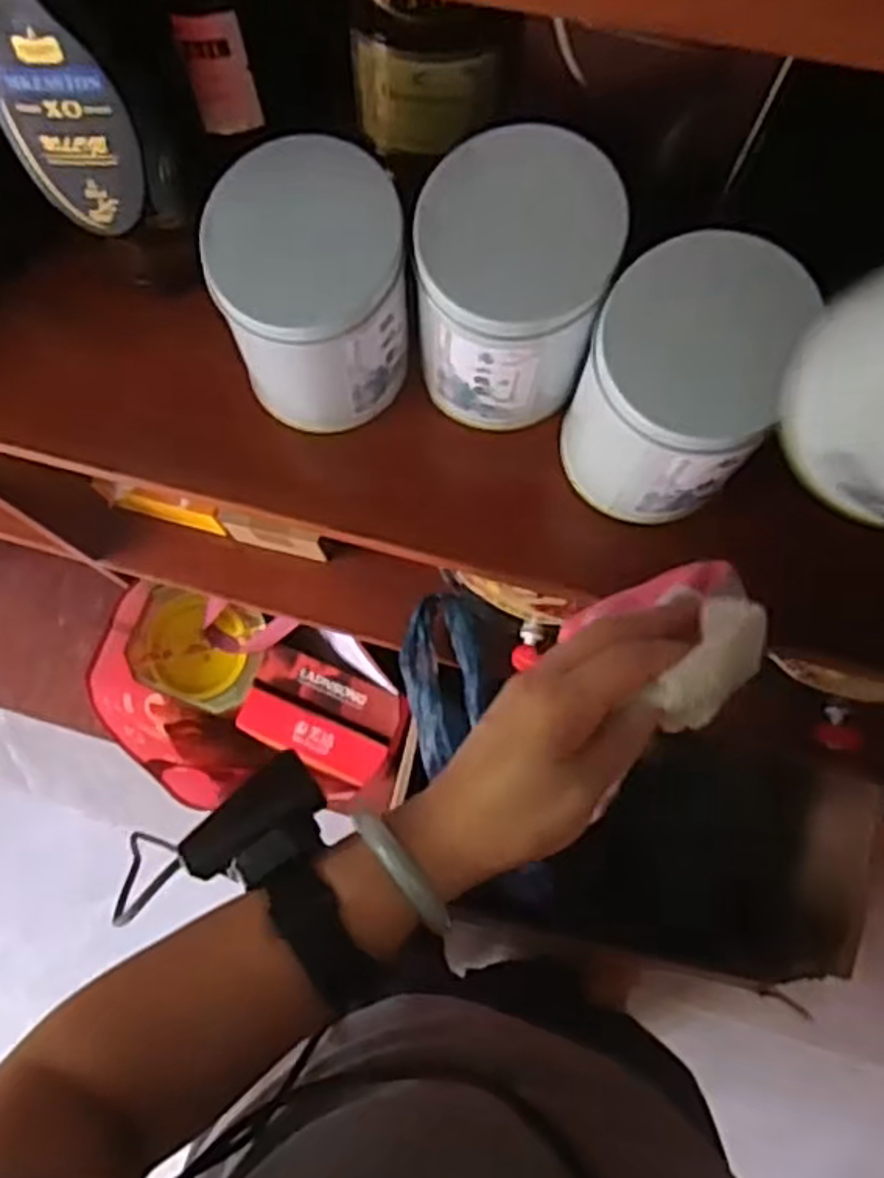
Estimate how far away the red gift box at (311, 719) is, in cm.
106.6
